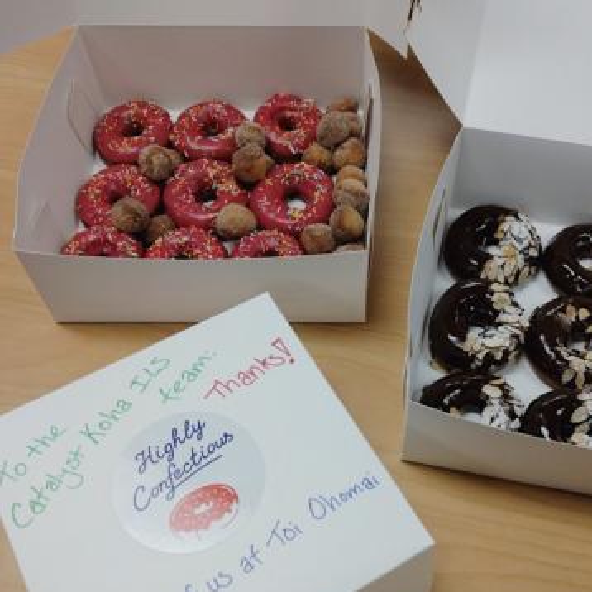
Checking: how far is the pink iced donut at pixel 202,192 from my camera right now?
The camera is 1.05 m from the pink iced donut at pixel 202,192.
